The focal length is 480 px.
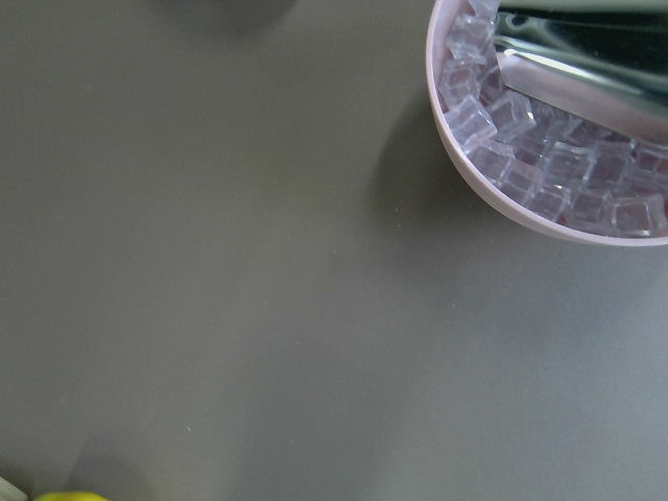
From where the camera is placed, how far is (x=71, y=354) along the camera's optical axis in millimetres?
347

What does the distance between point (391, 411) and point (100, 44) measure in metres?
0.360

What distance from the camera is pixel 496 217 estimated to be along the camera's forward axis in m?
0.342

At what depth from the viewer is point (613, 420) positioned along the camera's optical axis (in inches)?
12.36

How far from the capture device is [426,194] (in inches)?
13.66

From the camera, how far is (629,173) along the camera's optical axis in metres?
0.282

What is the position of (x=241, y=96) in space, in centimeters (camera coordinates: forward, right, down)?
(36.9, -7.2, -11.7)

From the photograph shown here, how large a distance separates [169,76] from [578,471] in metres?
0.404

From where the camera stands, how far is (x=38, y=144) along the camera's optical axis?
0.375 m

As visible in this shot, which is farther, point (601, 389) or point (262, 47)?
point (262, 47)

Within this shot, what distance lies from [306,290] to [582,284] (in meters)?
0.190

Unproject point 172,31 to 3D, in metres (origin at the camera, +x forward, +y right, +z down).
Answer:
(0.382, -0.129, -0.172)

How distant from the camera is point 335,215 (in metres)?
0.349

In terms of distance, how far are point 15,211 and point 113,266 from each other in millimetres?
92

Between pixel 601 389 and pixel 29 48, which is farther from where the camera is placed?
pixel 29 48

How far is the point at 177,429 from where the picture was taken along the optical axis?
33.4cm

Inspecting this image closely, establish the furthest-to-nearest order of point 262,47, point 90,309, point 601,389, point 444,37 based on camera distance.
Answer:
point 262,47 → point 90,309 → point 601,389 → point 444,37

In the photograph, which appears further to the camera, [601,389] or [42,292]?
[42,292]

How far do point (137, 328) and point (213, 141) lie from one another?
14.8cm

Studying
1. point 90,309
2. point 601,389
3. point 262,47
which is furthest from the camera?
point 262,47

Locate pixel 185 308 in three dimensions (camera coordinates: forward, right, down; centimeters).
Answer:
(34.7, -10.8, 4.3)

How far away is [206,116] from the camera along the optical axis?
1.210 feet

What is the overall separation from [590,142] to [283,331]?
0.230 m
